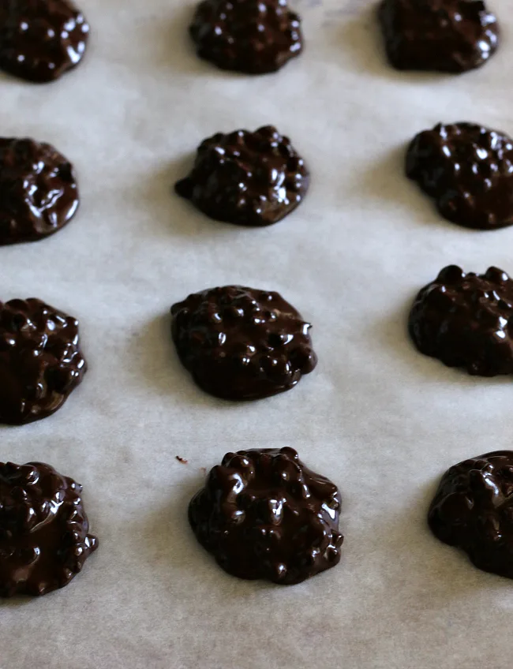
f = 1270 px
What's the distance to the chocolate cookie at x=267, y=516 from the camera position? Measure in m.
0.382

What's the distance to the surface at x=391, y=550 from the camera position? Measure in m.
0.392

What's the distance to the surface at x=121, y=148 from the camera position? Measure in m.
0.481

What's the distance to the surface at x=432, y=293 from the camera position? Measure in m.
0.439

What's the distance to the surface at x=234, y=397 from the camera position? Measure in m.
0.420

